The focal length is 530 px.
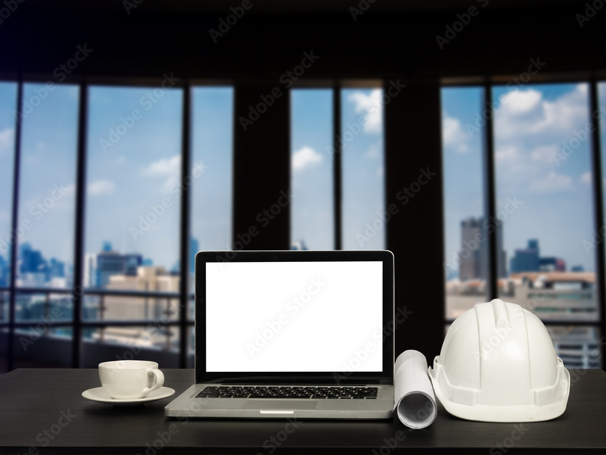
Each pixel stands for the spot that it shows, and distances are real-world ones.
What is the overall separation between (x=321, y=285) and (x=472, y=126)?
3.38m

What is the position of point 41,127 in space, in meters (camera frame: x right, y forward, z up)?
(-2.09, 4.28, 0.80)

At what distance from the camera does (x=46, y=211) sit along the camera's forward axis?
423 centimetres

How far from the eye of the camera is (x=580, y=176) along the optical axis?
402 centimetres

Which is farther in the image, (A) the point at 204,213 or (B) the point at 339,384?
(A) the point at 204,213

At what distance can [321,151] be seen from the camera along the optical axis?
4.29 metres

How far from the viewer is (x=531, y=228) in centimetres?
404

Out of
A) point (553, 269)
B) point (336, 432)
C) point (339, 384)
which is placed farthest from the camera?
point (553, 269)

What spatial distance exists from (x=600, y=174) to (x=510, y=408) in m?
3.62

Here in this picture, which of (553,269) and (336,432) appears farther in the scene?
(553,269)

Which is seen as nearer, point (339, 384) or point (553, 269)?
point (339, 384)

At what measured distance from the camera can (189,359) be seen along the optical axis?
13.7ft

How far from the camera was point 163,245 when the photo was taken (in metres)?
4.26

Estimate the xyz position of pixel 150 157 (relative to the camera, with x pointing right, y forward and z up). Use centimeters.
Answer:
(-123, 430, 56)

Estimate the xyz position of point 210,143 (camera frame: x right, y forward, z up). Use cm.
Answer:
(-75, 429, 68)

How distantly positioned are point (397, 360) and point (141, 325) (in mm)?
3344

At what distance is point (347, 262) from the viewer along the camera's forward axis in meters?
1.21

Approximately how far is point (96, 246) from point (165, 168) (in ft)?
2.73

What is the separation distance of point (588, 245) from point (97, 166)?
154 inches

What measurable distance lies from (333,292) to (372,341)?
0.14 meters

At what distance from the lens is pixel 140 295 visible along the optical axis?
426 centimetres

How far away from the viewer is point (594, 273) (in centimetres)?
395

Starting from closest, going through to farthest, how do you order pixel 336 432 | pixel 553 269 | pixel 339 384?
pixel 336 432, pixel 339 384, pixel 553 269
